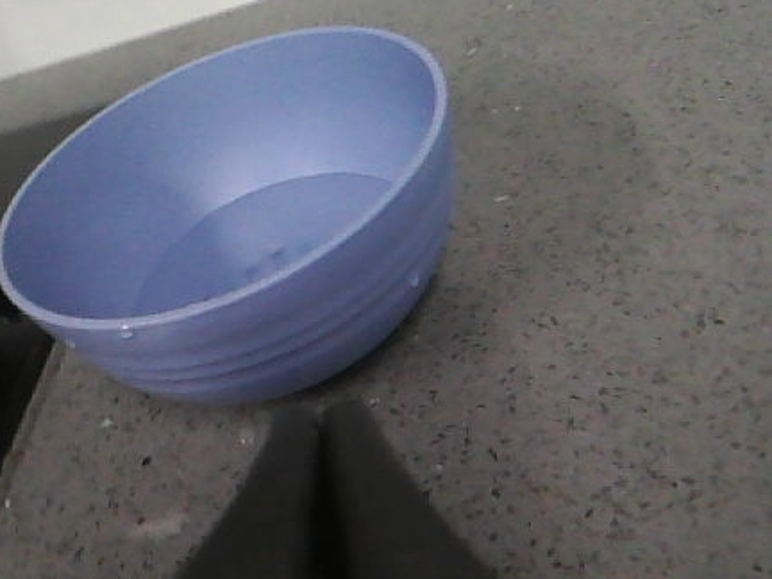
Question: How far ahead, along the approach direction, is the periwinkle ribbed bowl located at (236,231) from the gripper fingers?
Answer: Roughly 218 mm.

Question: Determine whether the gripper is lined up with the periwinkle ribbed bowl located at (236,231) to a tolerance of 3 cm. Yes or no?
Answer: No.

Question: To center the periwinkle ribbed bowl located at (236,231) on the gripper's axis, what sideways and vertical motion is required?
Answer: 32 mm left / 48 mm down.

